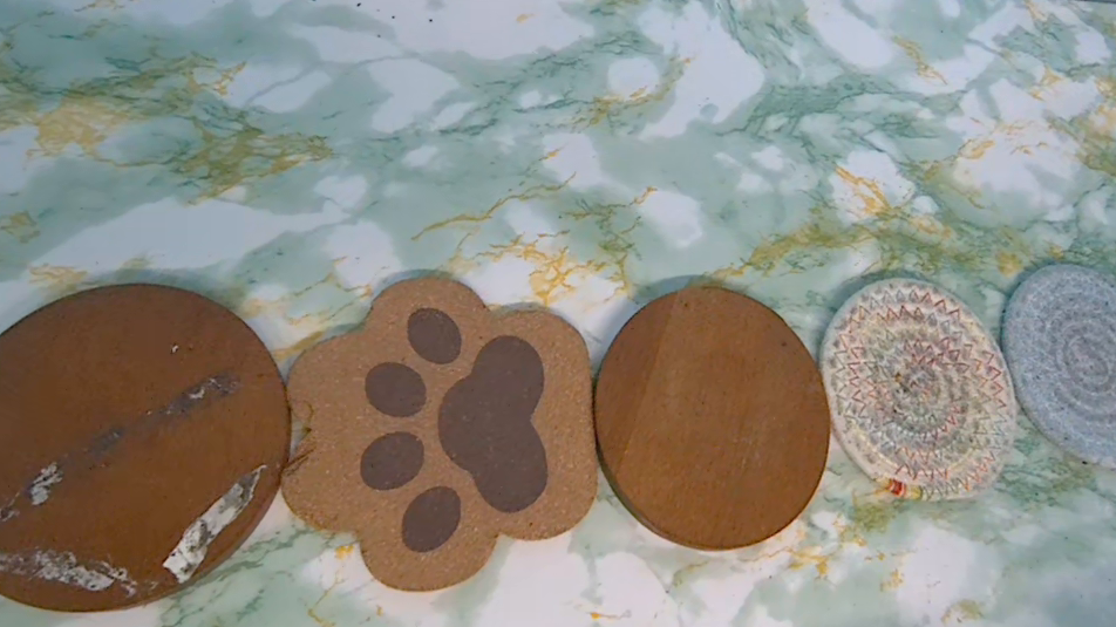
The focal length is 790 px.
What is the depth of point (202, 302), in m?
0.308
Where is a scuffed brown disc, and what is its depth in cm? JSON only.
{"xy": [116, 424], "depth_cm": 28.8}
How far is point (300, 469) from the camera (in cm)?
30.2
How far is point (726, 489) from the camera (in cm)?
34.1
